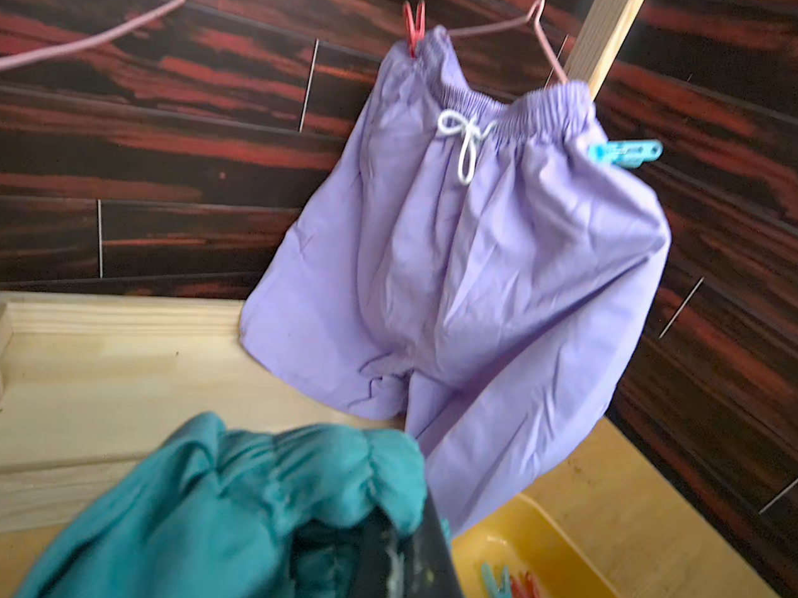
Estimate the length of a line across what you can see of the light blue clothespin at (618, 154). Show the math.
Real size ≈ 5.7 cm
Edge pixels: (589, 155), (661, 153)
Size in pixels = √((661 - 589)² + (155 - 153)²) = 72 px
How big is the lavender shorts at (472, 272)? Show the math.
Real size ≈ 42.1 cm
Edge pixels: (390, 417), (581, 83)
Size in pixels = √((581 - 390)² + (417 - 83)²) = 385 px
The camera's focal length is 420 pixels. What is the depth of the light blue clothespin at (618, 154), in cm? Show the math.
Depth = focal length · real size / size in pixels = 420 · 5.7 / 72 = 33.2 cm
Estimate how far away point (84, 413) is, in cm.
43.9
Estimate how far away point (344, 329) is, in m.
0.580
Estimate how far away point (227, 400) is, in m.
0.505
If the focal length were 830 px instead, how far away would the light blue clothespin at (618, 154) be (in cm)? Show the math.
Depth = focal length · real size / size in pixels = 830 · 5.7 / 72 = 65.7 cm
